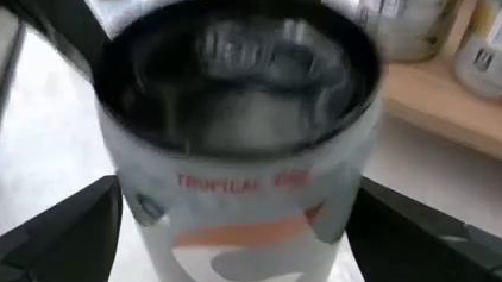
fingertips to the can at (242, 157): 0.05 m
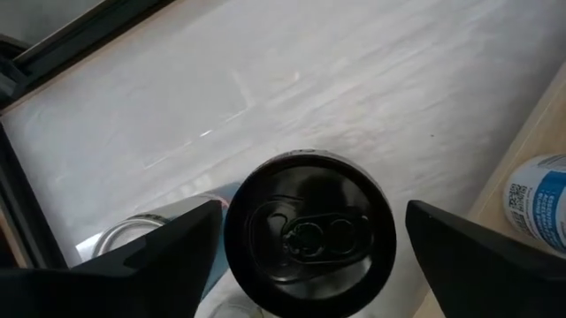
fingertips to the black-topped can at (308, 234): 0.02 m
